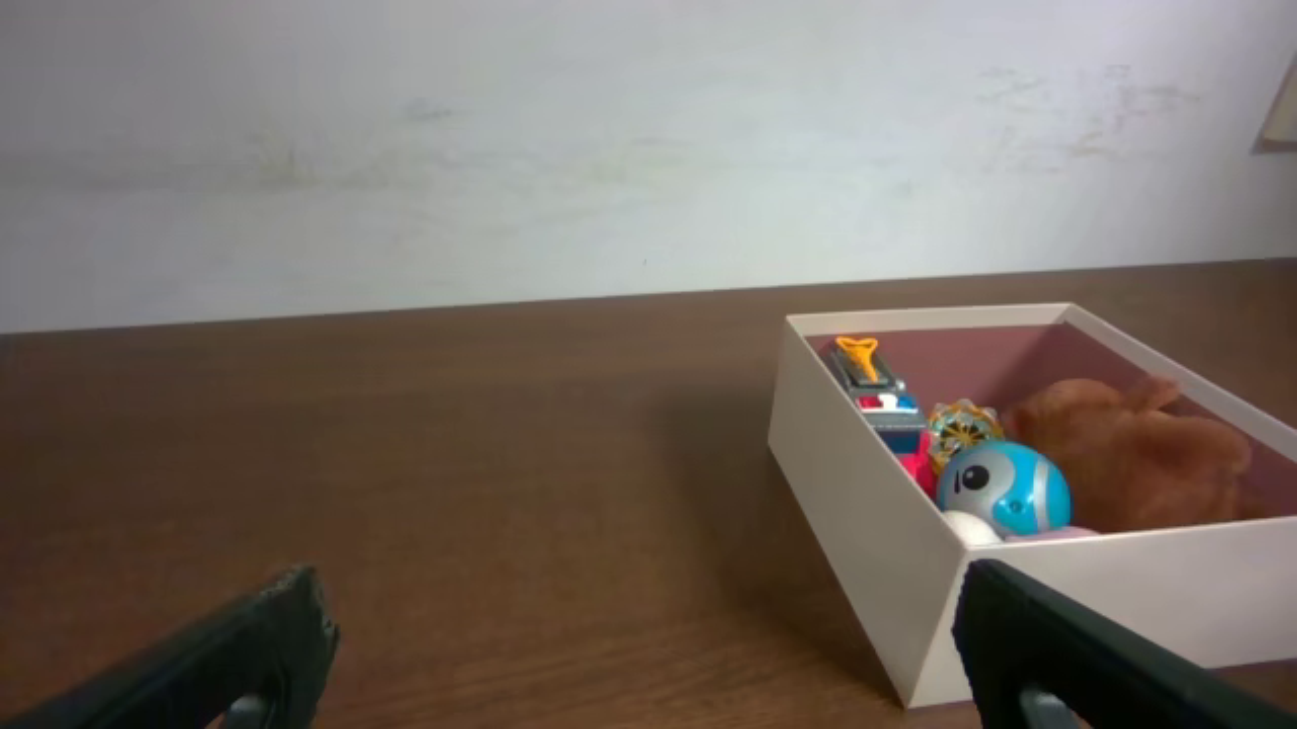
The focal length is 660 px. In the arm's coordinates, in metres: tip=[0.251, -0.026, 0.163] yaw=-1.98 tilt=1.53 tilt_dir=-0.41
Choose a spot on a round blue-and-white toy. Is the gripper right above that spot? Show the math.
Round blue-and-white toy: pixel (1002, 484)
Where the gripper would land: below the image
Error right in the image ≈ 0.161 m
Error up in the image ≈ 0.168 m
Image right, in the arm's axes = (cos(yaw), sin(yaw)) = (cos(-1.98), sin(-1.98)) = (-0.398, -0.917)
Image up, in the arm's axes = (-sin(yaw), cos(yaw)) = (0.917, -0.398)
Move = error right × image right + error up × image up = 0.161 × (-0.398, -0.917) + 0.168 × (0.917, -0.398) = (0.090, -0.215) m
Goal = tip + move = (0.251, -0.026) + (0.090, -0.215) = (0.341, -0.241) m
Distance to move = √(0.090² + (-0.215)²) = 0.233 m
Lined up (within 0.02 m)? 0.233 ≥ 0.02, so no
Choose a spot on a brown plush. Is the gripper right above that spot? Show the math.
Brown plush: pixel (1150, 464)
Where the gripper would land: below the image
Error right in the image ≈ 0.229 m
Error up in the image ≈ 0.173 m
Image right, in the arm's axes = (cos(yaw), sin(yaw)) = (cos(-1.98), sin(-1.98)) = (-0.398, -0.917)
Image up, in the arm's axes = (-sin(yaw), cos(yaw)) = (0.917, -0.398)
Move = error right × image right + error up × image up = 0.229 × (-0.398, -0.917) + 0.173 × (0.917, -0.398) = (0.067, -0.279) m
Goal = tip + move = (0.251, -0.026) + (0.067, -0.279) = (0.318, -0.305) m
Distance to move = √(0.067² + (-0.279)²) = 0.287 m
Lined up (within 0.02 m)? 0.287 ≥ 0.02, so no
